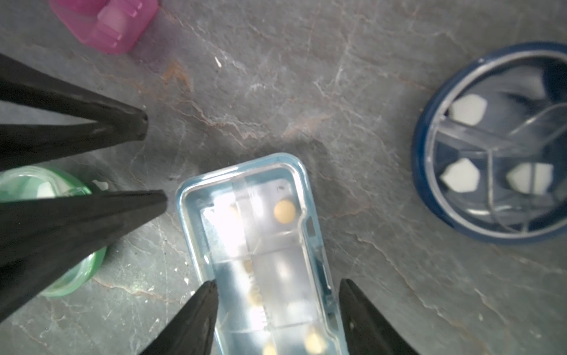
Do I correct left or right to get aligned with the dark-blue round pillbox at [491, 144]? Right
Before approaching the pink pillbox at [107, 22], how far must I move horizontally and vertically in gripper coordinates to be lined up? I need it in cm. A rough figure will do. 8 cm left, 11 cm up
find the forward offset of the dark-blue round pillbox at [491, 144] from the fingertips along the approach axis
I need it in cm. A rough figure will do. 2 cm
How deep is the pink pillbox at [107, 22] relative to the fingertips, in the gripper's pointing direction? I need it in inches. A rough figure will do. 2 in
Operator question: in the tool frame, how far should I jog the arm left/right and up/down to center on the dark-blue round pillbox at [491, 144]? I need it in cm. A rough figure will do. 9 cm right, 6 cm up
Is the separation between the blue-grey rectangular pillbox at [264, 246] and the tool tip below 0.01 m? No
